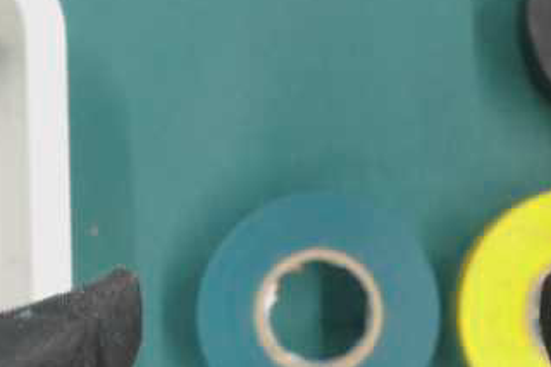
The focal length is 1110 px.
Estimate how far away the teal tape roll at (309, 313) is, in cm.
33.3
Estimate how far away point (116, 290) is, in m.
0.153
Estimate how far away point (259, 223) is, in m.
0.334
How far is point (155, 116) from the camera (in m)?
0.354
